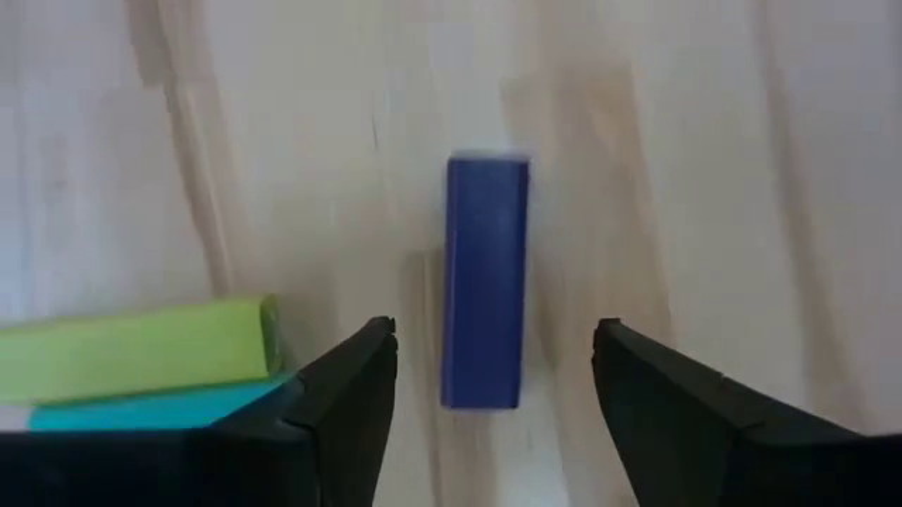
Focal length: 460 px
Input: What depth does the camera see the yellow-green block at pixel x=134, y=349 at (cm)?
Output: 13.1 cm.
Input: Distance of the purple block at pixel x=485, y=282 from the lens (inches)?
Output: 5.2 in.
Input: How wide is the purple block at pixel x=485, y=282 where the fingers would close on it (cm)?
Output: 2.3 cm.
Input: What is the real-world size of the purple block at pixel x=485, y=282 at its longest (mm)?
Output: 74 mm.
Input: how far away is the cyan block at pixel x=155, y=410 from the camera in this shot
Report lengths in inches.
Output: 5.2 in.
